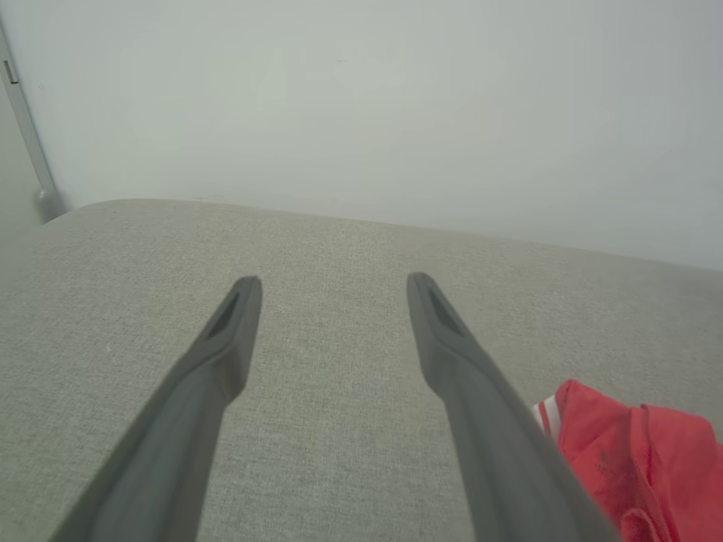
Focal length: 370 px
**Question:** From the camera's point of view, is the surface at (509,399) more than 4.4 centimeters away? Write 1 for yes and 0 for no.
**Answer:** 1

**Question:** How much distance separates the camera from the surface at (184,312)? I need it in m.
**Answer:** The surface at (184,312) sits about 0.290 meters away.

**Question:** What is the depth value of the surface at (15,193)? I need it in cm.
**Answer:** 65.8 centimeters, roughly.

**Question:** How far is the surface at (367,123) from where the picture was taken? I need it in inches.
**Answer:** 23.5 inches.

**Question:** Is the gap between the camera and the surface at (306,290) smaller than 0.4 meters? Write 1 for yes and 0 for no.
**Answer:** 1

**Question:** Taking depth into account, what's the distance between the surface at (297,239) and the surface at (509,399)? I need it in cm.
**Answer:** Around 36.1 centimeters, point to point.

